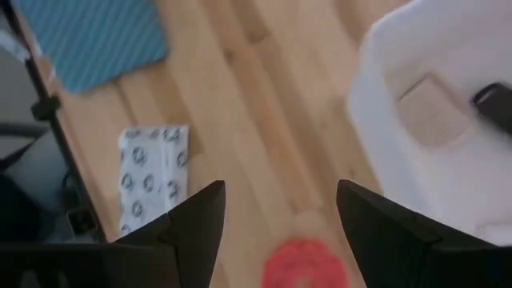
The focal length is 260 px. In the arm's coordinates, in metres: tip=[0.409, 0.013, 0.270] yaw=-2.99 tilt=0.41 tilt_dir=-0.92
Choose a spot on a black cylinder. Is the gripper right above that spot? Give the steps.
Black cylinder: pixel (495, 102)
Going straight down, the gripper lands at: (302, 157)
Offset right in the image ≈ 0.233 m
Offset up in the image ≈ 0.072 m
Image right, in the arm's axes = (cos(yaw), sin(yaw)) = (cos(-2.99), sin(-2.99)) = (-0.989, -0.151)
Image up, in the arm's axes = (-sin(yaw), cos(yaw)) = (0.151, -0.989)
Move = offset right × image right + offset up × image up = 0.233 × (-0.989, -0.151) + 0.072 × (0.151, -0.989) = (-0.220, -0.106) m
New position = tip + move = (0.409, 0.013) + (-0.220, -0.106) = (0.189, -0.093) m
Length of the move = √((-0.220)² + (-0.106)²) = 0.244 m
Lined up (within 0.02 m)? 0.244 ≥ 0.02, so no
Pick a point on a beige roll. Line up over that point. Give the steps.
Beige roll: pixel (432, 110)
Going straight down, the gripper lands at: (302, 157)
Offset right in the image ≈ 0.160 m
Offset up in the image ≈ 0.064 m
Image right, in the arm's axes = (cos(yaw), sin(yaw)) = (cos(-2.99), sin(-2.99)) = (-0.989, -0.151)
Image up, in the arm's axes = (-sin(yaw), cos(yaw)) = (0.151, -0.989)
Move = offset right × image right + offset up × image up = 0.160 × (-0.989, -0.151) + 0.064 × (0.151, -0.989) = (-0.149, -0.087) m
New position = tip + move = (0.409, 0.013) + (-0.149, -0.087) = (0.260, -0.074) m
Length of the move = √((-0.149)² + (-0.087)²) = 0.173 m
Lined up before the move (within 0.02 m)? 0.173 ≥ 0.02, so no
